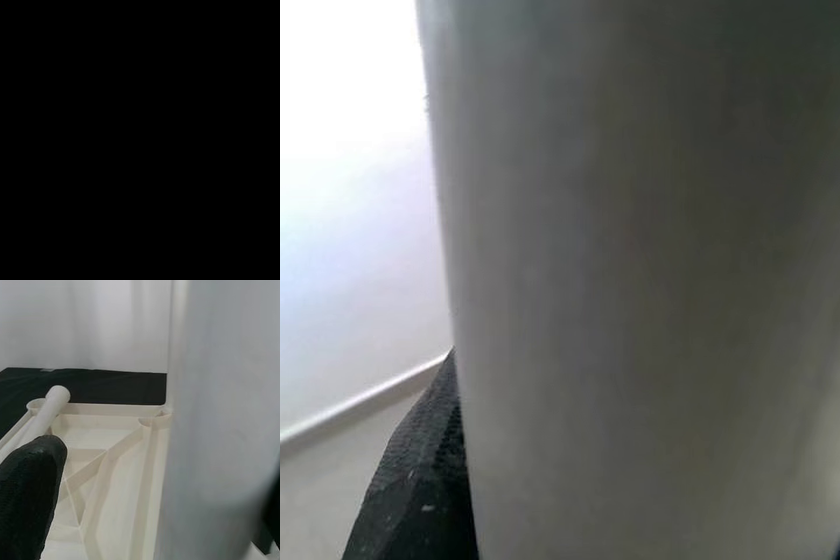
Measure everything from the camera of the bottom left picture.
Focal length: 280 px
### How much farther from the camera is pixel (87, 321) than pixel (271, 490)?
roughly 72.9 cm

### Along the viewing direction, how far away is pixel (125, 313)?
roughly 79.0 cm

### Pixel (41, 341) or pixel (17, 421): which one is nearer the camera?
pixel (17, 421)

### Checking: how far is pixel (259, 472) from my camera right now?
roughly 7.7 cm

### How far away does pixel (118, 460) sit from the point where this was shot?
roughly 42.1 cm

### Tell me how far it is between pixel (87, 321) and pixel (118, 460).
roughly 54.2 cm

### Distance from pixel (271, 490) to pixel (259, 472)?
roughly 0.7 cm

